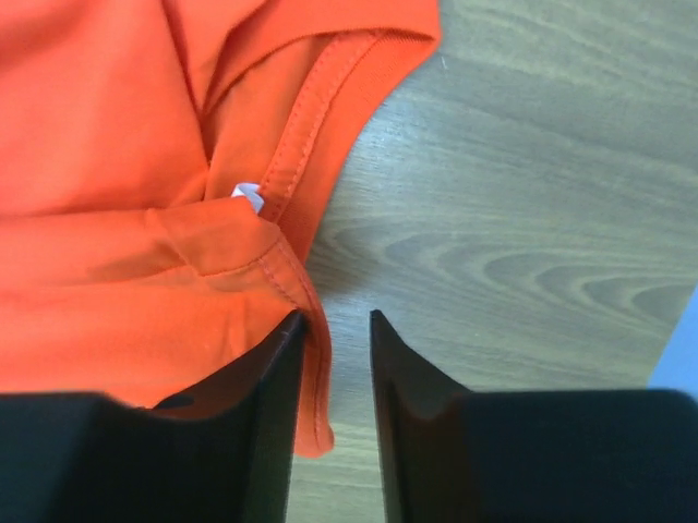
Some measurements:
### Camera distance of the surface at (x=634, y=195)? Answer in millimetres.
185mm

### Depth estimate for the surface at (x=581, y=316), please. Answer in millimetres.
200mm

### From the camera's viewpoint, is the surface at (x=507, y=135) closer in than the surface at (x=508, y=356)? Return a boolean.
true

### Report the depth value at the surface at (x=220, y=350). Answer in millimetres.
160mm

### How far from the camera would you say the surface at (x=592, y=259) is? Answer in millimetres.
192mm

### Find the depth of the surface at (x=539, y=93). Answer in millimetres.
167mm

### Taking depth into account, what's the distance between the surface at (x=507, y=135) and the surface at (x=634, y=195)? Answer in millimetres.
66mm

